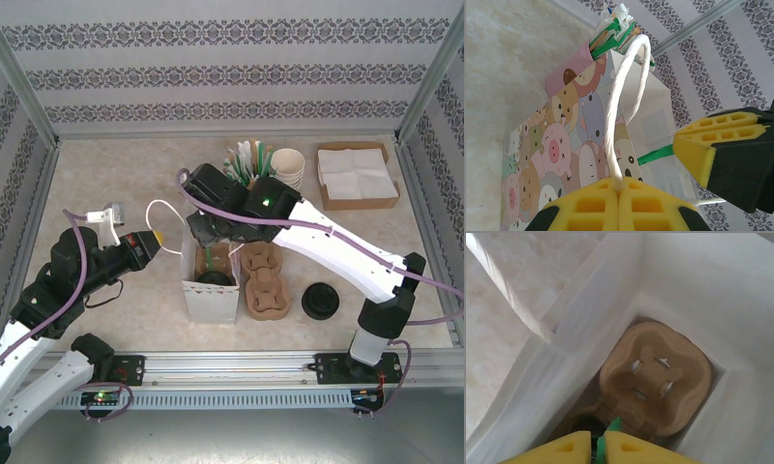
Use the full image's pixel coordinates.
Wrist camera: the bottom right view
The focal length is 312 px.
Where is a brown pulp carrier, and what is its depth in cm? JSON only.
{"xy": [655, 369], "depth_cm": 34.1}
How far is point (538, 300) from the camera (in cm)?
39.7
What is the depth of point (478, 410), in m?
0.38
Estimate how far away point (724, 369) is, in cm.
30.4
